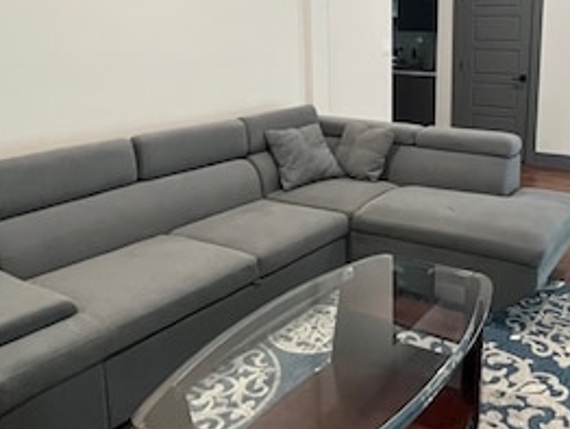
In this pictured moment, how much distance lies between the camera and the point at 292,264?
2.71m

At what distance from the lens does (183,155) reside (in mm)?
3033

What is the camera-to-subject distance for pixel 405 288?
225cm

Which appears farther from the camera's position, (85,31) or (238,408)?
(85,31)

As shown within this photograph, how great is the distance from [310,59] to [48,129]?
1912mm

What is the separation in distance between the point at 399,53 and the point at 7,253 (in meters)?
5.25

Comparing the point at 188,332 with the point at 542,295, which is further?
the point at 542,295

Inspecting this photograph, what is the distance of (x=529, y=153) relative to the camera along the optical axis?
5542mm

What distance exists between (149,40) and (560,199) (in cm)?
237

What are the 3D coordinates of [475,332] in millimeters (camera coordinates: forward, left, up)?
(1768, -603, -357)

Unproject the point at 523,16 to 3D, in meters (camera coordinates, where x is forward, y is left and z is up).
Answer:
(5.18, -2.38, 1.97)

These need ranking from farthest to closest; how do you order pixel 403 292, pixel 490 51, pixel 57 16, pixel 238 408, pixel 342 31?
1. pixel 490 51
2. pixel 342 31
3. pixel 57 16
4. pixel 403 292
5. pixel 238 408

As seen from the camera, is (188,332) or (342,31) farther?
(342,31)

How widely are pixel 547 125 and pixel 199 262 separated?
14.1 feet

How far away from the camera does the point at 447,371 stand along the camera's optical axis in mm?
1560

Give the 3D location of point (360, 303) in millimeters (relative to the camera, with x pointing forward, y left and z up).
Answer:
(2203, -303, -322)

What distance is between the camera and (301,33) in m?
4.01

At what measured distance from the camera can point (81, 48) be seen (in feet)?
9.29

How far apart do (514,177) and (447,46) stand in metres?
3.14

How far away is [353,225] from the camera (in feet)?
9.76

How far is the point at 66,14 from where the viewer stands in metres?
2.74

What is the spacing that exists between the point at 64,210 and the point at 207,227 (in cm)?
60

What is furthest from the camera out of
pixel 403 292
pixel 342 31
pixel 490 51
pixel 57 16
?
pixel 490 51
